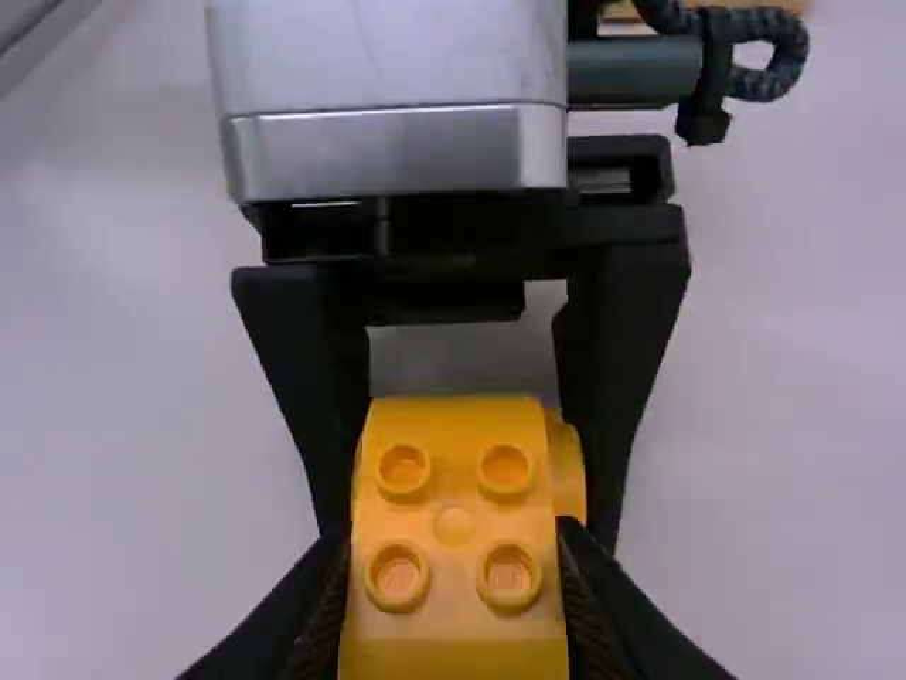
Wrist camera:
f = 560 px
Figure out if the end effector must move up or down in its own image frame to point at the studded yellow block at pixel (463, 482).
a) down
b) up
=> b
